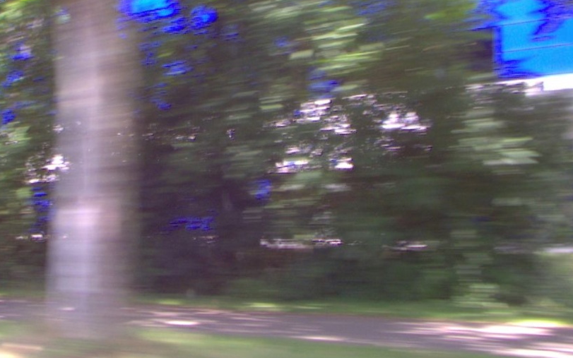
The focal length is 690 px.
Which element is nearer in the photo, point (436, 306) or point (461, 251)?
point (436, 306)

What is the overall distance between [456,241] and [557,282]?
4.04 metres

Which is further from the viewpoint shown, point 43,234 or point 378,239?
point 43,234

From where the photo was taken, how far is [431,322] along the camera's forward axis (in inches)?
504

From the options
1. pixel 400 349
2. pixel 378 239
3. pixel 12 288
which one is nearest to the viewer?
pixel 400 349

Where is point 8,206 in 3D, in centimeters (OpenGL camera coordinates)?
(-823, -76, -1954)

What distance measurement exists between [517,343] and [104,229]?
6.61m

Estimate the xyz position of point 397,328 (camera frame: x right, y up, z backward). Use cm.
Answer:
(177, -237, -1170)

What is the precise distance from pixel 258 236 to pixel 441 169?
4272mm

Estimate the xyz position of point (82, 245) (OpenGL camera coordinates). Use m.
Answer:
(-1.85, -0.57, -6.10)

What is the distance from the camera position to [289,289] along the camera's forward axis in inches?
618

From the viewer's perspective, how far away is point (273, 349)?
867 cm

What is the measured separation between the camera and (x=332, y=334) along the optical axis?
35.8 feet

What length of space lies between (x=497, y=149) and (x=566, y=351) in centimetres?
552

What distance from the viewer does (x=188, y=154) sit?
47.8ft

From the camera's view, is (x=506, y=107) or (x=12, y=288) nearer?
(x=506, y=107)

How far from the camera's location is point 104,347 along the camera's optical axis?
5.73 m

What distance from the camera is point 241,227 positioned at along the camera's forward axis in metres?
16.0

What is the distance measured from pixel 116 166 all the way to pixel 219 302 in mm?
9684

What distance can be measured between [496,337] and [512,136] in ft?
17.5

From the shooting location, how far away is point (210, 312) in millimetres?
13932

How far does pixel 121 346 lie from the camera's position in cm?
604

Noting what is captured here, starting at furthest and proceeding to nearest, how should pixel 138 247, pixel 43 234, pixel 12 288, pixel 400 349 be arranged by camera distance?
pixel 43 234
pixel 12 288
pixel 138 247
pixel 400 349
